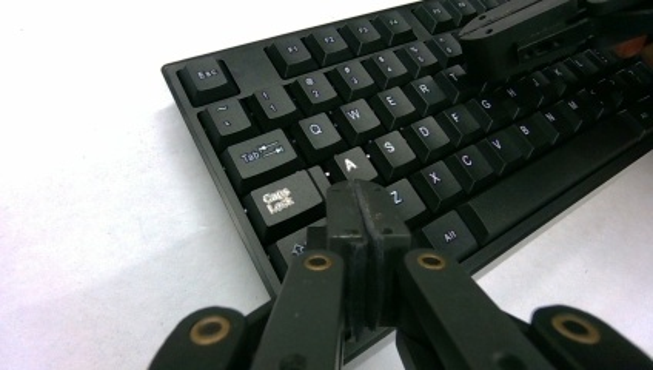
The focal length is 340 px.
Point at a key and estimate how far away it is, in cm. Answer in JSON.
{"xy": [284, 204], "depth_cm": 11.4}
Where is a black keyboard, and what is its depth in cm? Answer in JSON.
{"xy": [336, 102], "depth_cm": 14.0}
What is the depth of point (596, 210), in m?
0.164
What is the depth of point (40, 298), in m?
0.106
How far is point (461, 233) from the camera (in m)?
0.123
